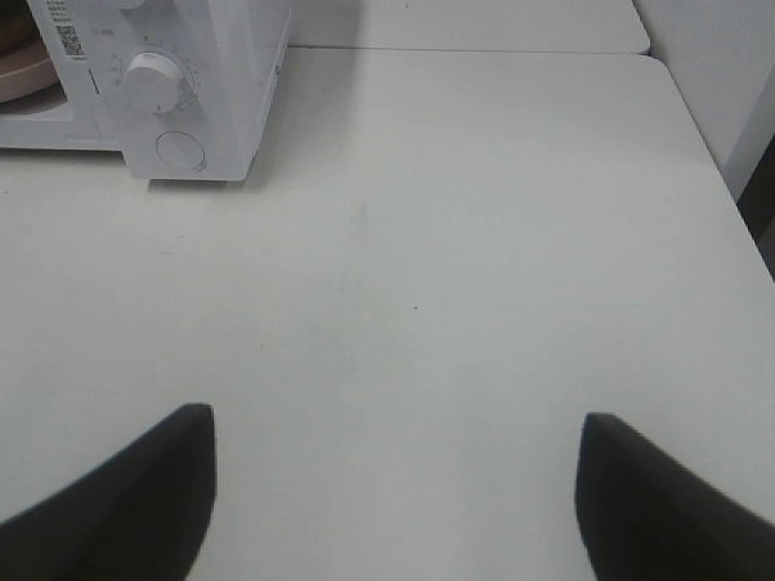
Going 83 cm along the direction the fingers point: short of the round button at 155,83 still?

No.

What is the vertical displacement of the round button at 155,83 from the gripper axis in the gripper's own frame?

Jog 4.5 cm up.

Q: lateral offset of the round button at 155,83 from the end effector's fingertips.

15.7 cm left to line up with the round button at 155,83.

